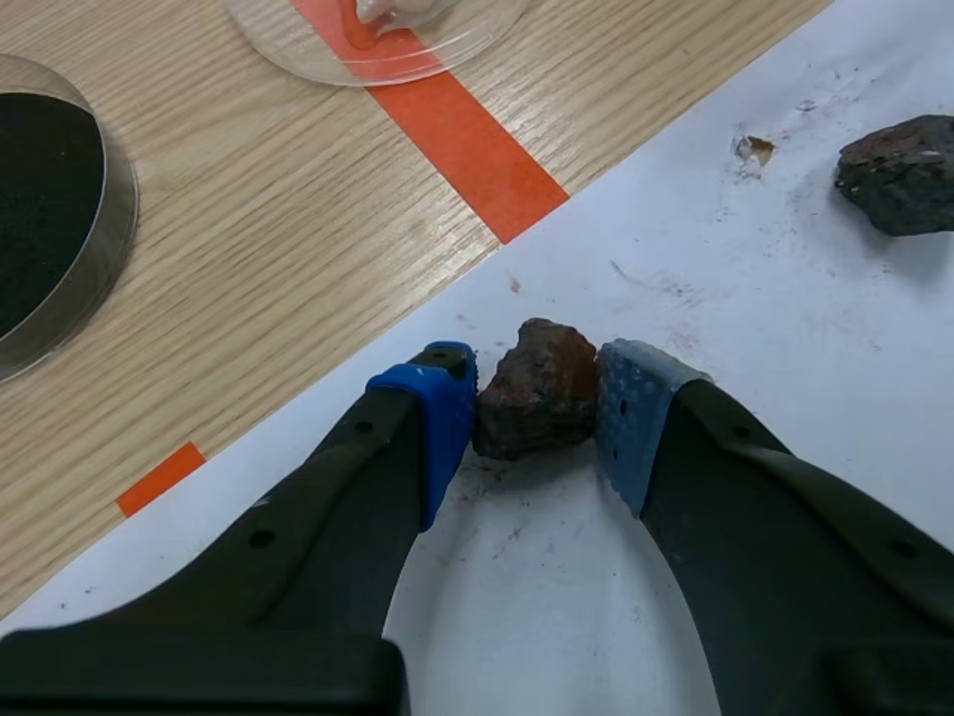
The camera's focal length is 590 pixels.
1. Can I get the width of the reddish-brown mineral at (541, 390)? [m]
Best guess: 0.025 meters.
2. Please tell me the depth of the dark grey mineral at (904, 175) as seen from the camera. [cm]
11.9 centimeters from the camera.
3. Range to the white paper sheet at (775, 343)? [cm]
About 12.4 centimeters from the camera.
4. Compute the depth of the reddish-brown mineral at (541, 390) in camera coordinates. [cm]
Looks like 12.2 centimeters.
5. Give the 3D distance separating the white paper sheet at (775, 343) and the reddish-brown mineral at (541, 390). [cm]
Just about 5.1 centimeters.
